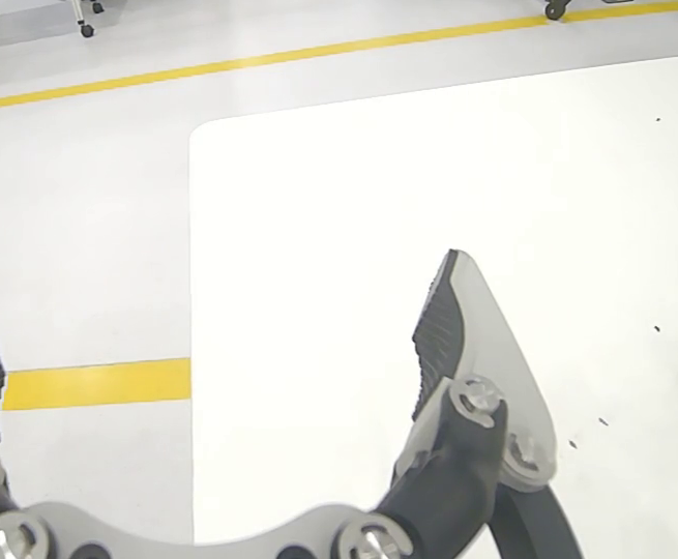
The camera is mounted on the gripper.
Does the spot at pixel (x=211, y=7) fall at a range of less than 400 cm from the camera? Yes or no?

Yes.

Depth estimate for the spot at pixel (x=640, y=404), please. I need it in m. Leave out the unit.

0.322

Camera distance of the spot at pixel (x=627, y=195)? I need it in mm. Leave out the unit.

428

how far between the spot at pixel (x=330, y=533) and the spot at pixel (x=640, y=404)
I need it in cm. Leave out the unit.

30.3

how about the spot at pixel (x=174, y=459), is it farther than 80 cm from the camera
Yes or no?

Yes.

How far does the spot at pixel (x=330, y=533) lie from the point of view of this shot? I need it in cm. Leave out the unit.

6.9

